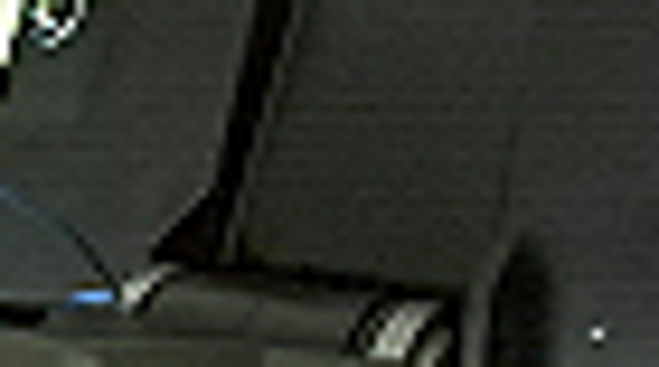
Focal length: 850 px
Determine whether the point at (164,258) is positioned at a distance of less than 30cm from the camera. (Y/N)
N
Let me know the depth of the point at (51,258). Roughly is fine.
60cm, roughly.
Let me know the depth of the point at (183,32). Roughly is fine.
60cm or so.
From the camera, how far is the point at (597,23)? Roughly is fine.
Roughly 46cm from the viewpoint.
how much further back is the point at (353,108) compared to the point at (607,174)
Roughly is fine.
I'd say 12cm.
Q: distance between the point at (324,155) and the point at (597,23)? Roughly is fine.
About 19cm apart.
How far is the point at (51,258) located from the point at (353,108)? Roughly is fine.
approx 23cm
